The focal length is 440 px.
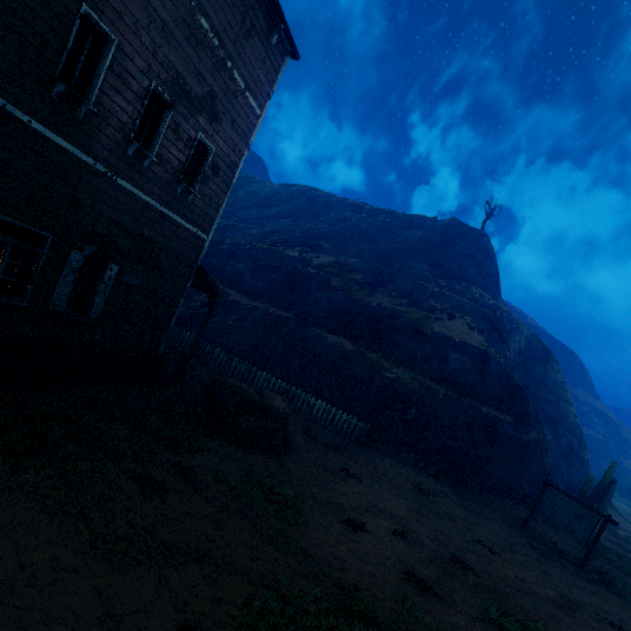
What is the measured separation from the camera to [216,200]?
13.6 meters

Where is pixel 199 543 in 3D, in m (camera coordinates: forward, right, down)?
(6.56, -1.83, 3.60)

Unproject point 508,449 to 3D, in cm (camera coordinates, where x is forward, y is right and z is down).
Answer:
(2292, 1009, 708)

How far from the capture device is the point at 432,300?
115 ft

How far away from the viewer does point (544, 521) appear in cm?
2079

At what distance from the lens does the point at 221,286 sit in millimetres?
30881

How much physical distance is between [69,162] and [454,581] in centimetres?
1189

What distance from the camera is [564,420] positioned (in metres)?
41.0

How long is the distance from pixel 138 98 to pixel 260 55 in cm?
469

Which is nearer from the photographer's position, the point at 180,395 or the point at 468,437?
the point at 180,395

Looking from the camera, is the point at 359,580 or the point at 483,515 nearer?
the point at 359,580

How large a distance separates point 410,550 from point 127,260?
32.5ft

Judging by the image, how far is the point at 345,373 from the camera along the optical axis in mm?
22063

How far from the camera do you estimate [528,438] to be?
23872mm

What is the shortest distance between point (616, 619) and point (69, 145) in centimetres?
1799

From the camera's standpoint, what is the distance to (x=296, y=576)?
6905 millimetres

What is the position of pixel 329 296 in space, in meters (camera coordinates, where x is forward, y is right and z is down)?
(30.32, 0.89, -1.18)

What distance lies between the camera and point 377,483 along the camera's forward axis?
47.0ft

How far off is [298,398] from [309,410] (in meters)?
1.11

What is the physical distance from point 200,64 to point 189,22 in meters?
0.88

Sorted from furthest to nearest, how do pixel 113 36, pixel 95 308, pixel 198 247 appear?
pixel 198 247 > pixel 95 308 > pixel 113 36

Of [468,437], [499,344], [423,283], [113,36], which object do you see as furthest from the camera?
[423,283]

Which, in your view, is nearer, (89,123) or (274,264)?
(89,123)
